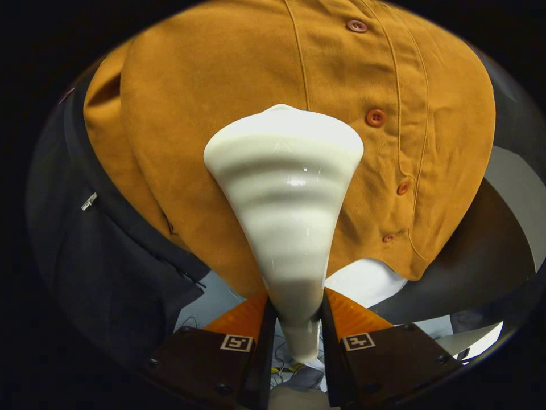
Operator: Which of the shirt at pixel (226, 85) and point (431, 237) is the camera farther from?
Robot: Point (431, 237).
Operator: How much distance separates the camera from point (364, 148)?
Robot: 0.126 metres.
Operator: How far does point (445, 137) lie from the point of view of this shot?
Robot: 0.103 metres.
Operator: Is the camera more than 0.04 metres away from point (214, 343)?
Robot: Yes.
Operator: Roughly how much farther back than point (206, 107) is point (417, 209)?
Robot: 0.053 metres.
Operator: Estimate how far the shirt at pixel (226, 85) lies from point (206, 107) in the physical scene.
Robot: 0.022 metres.
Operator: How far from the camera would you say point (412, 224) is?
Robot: 0.172 metres.
